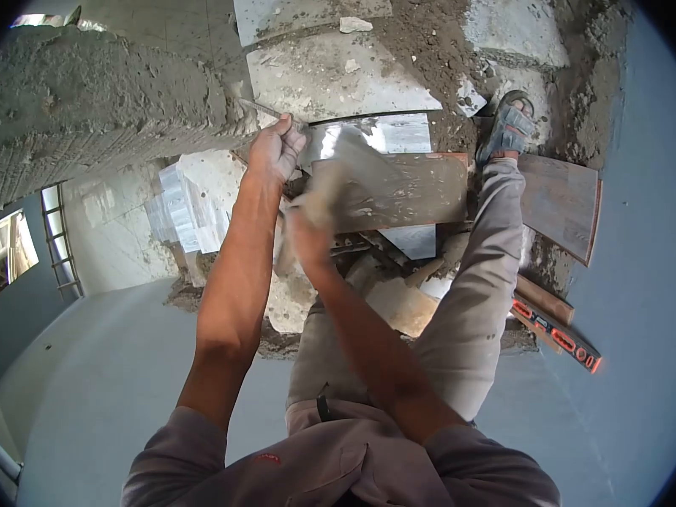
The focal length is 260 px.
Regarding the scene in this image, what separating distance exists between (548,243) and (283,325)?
4.359 ft

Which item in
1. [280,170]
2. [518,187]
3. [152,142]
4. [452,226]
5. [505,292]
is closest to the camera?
[152,142]

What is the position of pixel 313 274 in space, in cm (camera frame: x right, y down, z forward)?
(-3.5, 3.1, 38.2)

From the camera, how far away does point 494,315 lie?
0.36 m

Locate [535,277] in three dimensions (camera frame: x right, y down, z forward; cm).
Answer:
(83.9, 9.2, 86.7)

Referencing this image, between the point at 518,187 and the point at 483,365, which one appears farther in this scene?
the point at 518,187

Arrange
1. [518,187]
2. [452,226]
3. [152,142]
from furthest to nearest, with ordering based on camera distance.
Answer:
[452,226] → [518,187] → [152,142]

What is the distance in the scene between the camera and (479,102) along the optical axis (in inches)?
20.71

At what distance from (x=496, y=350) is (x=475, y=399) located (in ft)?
0.31

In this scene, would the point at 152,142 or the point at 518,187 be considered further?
the point at 518,187

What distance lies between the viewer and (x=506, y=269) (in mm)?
390

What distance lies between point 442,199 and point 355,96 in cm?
34.6

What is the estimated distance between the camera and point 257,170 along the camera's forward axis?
31.9 centimetres

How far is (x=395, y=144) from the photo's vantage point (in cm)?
59.2

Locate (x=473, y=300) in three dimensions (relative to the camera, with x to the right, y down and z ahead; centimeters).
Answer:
(23.1, 7.8, 39.4)

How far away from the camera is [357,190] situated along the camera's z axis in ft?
2.02

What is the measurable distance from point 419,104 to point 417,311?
2.409 feet

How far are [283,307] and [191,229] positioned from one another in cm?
60.2

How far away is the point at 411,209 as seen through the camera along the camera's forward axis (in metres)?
0.65

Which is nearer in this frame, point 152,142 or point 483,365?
point 152,142

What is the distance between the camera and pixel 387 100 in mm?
466

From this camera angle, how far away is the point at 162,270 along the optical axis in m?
2.71

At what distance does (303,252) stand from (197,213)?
0.83 metres
